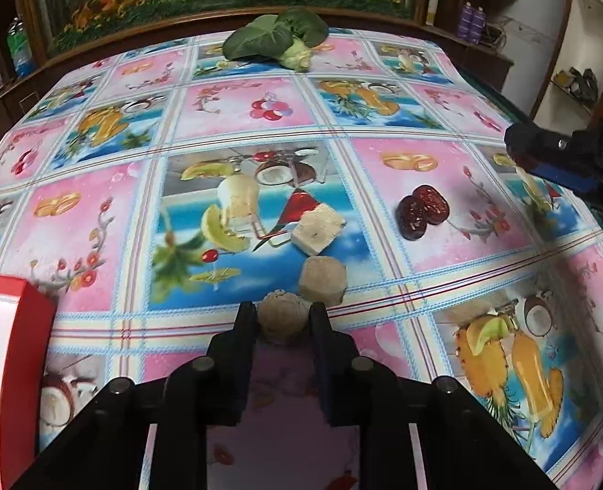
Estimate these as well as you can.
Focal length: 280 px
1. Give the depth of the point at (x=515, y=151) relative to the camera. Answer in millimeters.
114 millimeters.
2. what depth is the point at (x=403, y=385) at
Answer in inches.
The camera is 2.9 inches from the point at (x=403, y=385).
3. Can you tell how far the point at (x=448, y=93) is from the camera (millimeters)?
Its depth is about 329 millimeters.
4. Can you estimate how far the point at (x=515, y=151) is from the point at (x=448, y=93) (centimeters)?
I get 29.2 centimeters.
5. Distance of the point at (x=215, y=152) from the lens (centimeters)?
Depth: 19.7 centimeters.
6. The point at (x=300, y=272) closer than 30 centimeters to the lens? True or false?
True
